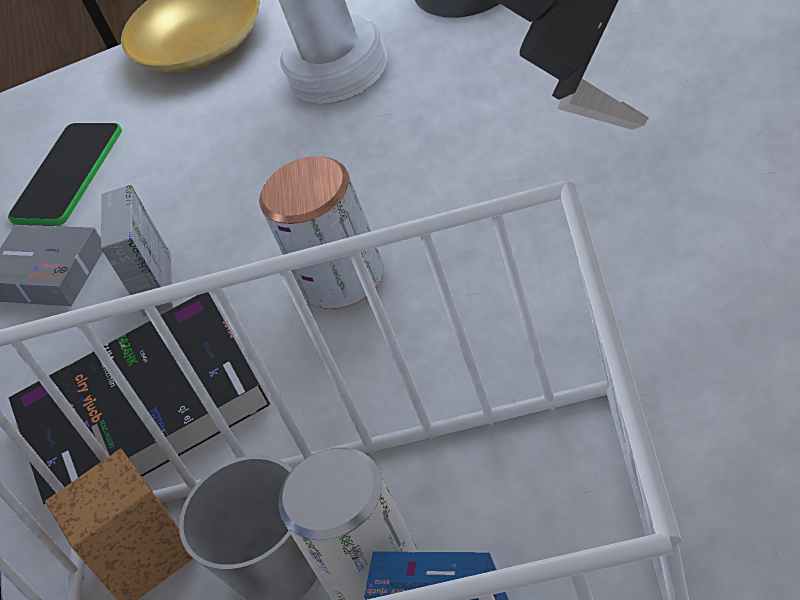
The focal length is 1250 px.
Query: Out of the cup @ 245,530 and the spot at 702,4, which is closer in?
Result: cup @ 245,530
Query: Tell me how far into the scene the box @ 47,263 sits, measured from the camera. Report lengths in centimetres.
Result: 112.7
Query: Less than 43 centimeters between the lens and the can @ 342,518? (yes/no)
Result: no
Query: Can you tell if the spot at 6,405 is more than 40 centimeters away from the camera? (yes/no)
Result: yes
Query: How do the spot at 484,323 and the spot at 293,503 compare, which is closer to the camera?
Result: spot at 293,503
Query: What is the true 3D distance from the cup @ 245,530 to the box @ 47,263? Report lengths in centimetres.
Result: 37.7
